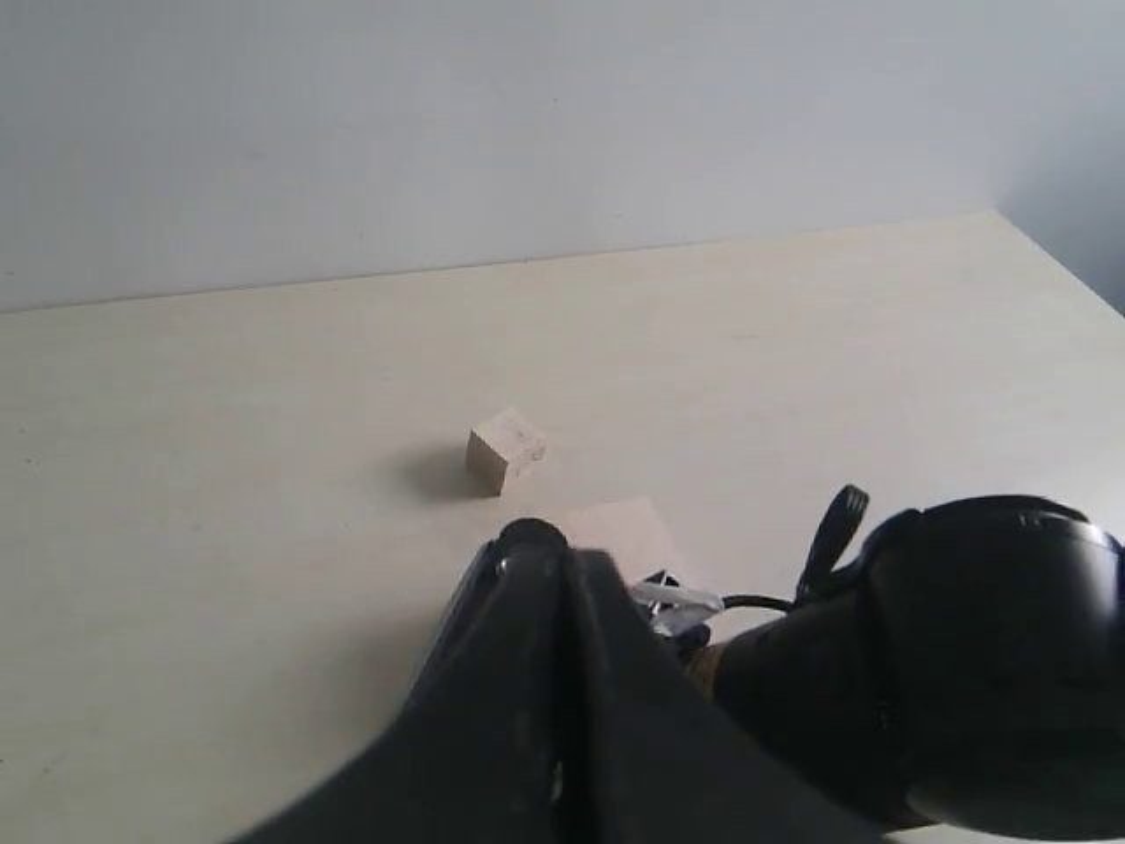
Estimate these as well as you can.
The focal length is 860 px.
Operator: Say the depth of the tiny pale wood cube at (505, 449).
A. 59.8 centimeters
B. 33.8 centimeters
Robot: A.
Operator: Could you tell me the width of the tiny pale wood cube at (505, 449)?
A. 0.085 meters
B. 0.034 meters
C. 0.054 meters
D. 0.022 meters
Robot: C.
